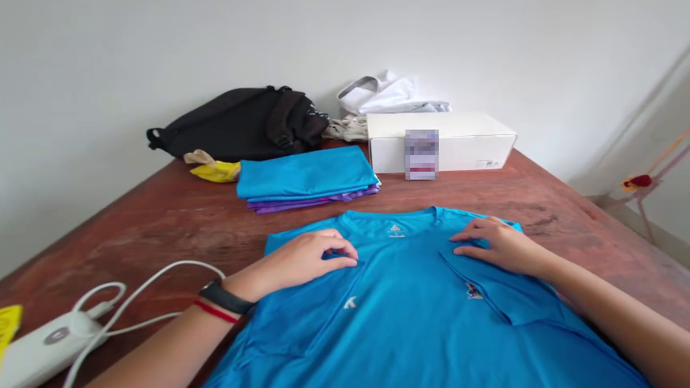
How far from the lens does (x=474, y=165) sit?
0.556m

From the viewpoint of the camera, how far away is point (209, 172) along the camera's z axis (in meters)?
0.648

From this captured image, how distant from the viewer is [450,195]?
0.502 m

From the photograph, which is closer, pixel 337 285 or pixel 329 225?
pixel 337 285

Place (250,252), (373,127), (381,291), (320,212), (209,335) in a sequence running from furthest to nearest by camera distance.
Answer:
(373,127), (320,212), (250,252), (381,291), (209,335)

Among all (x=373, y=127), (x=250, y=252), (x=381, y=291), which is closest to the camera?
(x=381, y=291)

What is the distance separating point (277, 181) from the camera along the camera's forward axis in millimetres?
473

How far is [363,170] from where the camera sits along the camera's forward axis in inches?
19.67

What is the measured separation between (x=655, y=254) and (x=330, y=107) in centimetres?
104.3

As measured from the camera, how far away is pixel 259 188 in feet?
1.492

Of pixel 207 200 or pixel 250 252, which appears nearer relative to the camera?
pixel 250 252

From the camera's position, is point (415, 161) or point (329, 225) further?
point (415, 161)

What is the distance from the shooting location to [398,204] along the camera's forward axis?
49.0cm

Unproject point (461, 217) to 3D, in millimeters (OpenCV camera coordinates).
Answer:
(218, 59, 434)

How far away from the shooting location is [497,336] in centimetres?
27.0

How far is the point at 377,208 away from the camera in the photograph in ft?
1.605

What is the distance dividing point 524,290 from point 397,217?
0.791ft

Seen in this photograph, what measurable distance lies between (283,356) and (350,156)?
433 millimetres

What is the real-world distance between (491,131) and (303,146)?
451 mm

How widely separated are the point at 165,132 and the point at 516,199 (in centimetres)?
90.0

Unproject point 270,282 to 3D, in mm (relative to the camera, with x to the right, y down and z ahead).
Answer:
(-81, 131, 307)

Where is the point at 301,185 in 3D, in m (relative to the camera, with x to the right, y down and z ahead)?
(-0.076, -0.023, 0.474)

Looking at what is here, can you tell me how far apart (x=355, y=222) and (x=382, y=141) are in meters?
0.240
